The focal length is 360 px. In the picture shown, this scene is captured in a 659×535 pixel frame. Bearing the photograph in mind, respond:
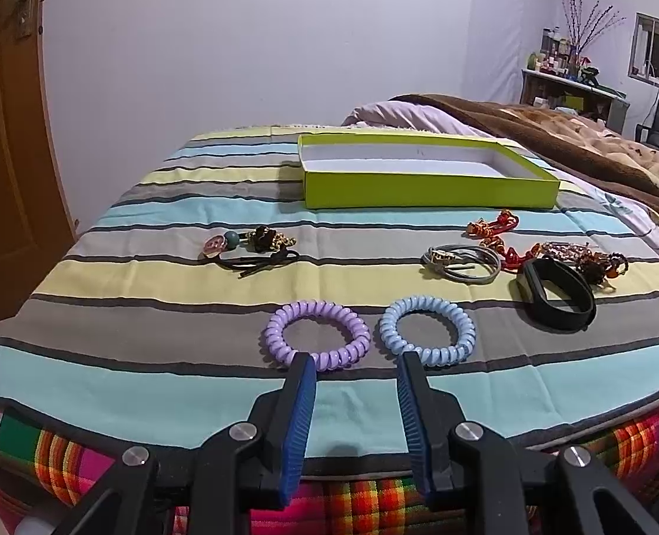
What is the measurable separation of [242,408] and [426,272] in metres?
0.156

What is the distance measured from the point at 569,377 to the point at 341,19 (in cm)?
160.7

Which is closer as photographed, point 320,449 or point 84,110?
point 320,449

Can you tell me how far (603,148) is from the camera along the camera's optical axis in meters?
0.913

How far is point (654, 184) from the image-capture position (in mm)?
580

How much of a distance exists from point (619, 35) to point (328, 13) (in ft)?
7.264

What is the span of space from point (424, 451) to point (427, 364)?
0.101m

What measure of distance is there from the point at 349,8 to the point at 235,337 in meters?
1.599

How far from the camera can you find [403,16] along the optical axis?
4.652 feet

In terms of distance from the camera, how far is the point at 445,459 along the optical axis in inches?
2.79

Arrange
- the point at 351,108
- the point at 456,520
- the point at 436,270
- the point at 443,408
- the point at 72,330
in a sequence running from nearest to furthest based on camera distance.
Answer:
the point at 443,408 < the point at 456,520 < the point at 72,330 < the point at 436,270 < the point at 351,108

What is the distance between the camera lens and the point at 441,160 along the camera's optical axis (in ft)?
1.515

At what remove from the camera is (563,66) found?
6.464 feet

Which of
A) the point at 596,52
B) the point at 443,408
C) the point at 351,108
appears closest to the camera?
the point at 443,408

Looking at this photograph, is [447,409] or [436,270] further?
[436,270]

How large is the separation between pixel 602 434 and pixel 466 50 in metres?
2.180

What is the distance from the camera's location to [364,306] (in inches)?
8.53

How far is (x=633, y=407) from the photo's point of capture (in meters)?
0.131

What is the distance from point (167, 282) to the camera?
230 millimetres

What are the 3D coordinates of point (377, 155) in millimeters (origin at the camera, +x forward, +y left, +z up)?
(449, -61, 145)

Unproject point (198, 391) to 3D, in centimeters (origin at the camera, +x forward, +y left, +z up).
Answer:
(15.8, 6.4, -5.9)

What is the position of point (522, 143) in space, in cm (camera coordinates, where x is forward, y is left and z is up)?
(74.5, -45.9, 30.0)

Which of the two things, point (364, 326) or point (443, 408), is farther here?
point (364, 326)
